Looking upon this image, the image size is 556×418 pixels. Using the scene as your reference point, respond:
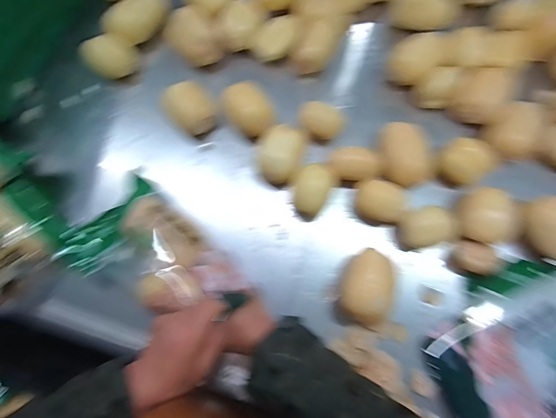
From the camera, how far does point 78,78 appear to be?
0.64m

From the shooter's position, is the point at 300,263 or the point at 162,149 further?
the point at 162,149

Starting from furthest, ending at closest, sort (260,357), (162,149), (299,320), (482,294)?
(162,149) > (482,294) > (299,320) > (260,357)

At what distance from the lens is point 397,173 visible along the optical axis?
50.3cm

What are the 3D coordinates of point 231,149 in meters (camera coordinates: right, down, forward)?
(-0.088, -0.111, 0.566)

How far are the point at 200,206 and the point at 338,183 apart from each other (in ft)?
0.80

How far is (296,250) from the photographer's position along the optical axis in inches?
20.45

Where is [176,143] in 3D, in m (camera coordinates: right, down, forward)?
(-0.193, -0.125, 0.568)

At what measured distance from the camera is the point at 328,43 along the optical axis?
0.58 meters

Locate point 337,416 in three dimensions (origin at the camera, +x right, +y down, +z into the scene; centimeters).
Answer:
(6.1, 21.3, 32.8)

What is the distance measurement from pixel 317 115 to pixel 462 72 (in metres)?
0.27

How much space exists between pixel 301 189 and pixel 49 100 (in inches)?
22.23

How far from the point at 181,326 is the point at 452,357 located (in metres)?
0.40

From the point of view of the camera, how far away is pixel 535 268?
0.50m

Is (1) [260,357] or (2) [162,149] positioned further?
(2) [162,149]

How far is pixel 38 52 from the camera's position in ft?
2.00

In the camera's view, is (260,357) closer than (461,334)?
Yes

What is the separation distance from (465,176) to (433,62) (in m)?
0.21

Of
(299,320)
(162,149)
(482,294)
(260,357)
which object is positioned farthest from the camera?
(162,149)

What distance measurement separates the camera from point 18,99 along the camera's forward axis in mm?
579

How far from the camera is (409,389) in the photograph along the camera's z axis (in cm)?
47.8

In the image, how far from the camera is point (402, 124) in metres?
0.55

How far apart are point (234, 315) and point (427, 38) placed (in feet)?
1.93
